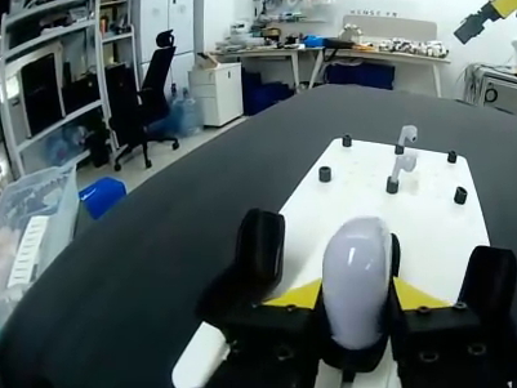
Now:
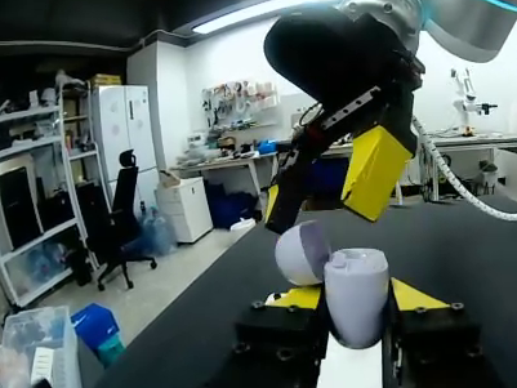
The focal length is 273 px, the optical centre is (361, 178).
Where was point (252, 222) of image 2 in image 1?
hidden
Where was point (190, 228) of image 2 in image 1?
[219, 112]
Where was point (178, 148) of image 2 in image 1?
[219, 35]
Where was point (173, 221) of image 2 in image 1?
[203, 103]
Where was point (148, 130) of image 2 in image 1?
[190, 15]
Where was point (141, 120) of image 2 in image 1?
[183, 5]
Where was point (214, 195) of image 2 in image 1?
[250, 82]
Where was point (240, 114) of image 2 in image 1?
[290, 7]
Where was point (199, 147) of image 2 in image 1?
[241, 34]
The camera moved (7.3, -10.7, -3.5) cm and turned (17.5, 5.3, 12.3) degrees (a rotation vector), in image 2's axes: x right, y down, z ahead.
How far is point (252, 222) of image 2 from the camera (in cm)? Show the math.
Match in image 1: hidden, so can't triangulate
Estimated depth ~ 239.5 cm
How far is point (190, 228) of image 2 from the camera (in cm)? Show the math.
Match in image 1: (219, 112)
Lens distortion: too large to triangulate
Estimated depth ~ 230.8 cm
